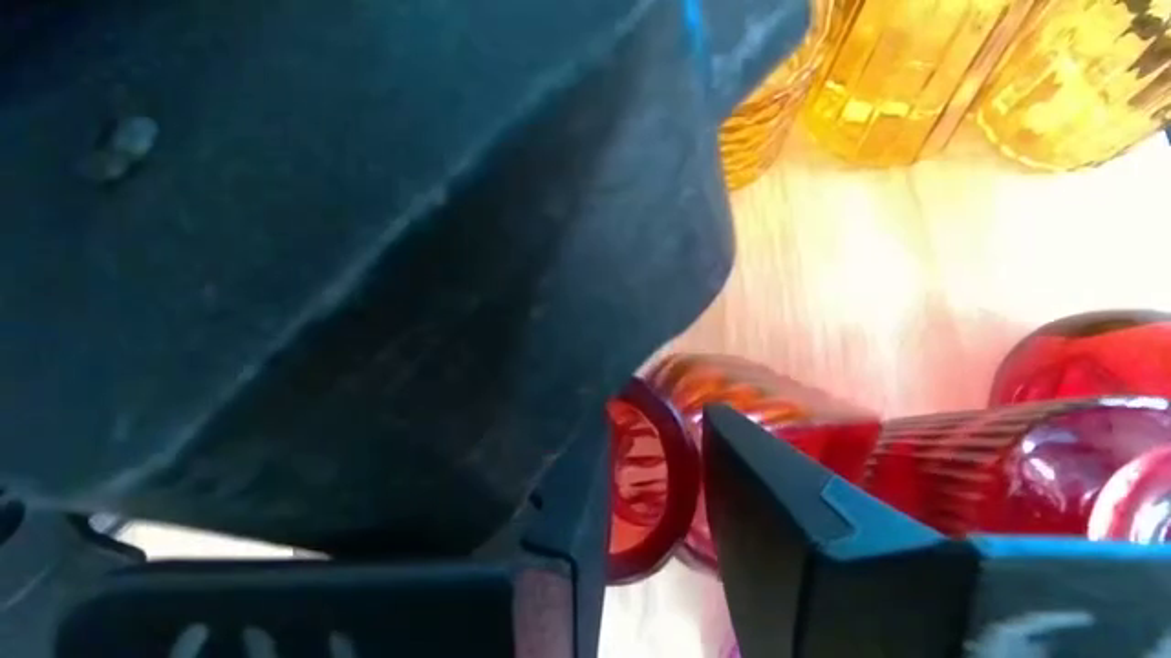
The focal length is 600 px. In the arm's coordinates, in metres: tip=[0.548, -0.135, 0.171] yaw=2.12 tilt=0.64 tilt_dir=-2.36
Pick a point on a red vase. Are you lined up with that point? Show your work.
Red vase: pixel (1095, 353)
Going straight down, the gripper lands at: (656, 430)
Gap right in the picture: about 0.114 m
Gap up in the picture: about 0.025 m
Picture right, in the arm's axes = (cos(yaw), sin(yaw)) = (cos(2.12), sin(2.12)) = (-0.522, 0.853)
Picture up, in the arm's axes = (-sin(yaw), cos(yaw)) = (-0.853, -0.522)
Move = gap right * picture right + gap up * picture up = 0.114 * (-0.522, 0.853) + 0.025 * (-0.853, -0.522) = (-0.081, 0.084) m
New position = tip + move = (0.548, -0.135) + (-0.081, 0.084) = (0.467, -0.051) m
Distance to move = sqrt((-0.081)^2 + 0.084^2) = 0.117 m
Lined up (within 0.02 m)? 0.117 >= 0.02, so no
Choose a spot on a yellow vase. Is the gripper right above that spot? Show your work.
Yellow vase: pixel (1074, 101)
Going straight down, the gripper lands at: (656, 430)
Gap right in the picture: about 0.130 m
Gap up in the picture: about 0.109 m
Picture right, in the arm's axes = (cos(yaw), sin(yaw)) = (cos(2.12), sin(2.12)) = (-0.522, 0.853)
Picture up, in the arm's axes = (-sin(yaw), cos(yaw)) = (-0.853, -0.522)
Move = gap right * picture right + gap up * picture up = 0.130 * (-0.522, 0.853) + 0.109 * (-0.853, -0.522) = (-0.161, 0.054) m
New position = tip + move = (0.548, -0.135) + (-0.161, 0.054) = (0.387, -0.081) m
Distance to move = sqrt((-0.161)^2 + 0.054^2) = 0.170 m
Lined up (within 0.02 m)? 0.170 >= 0.02, so no
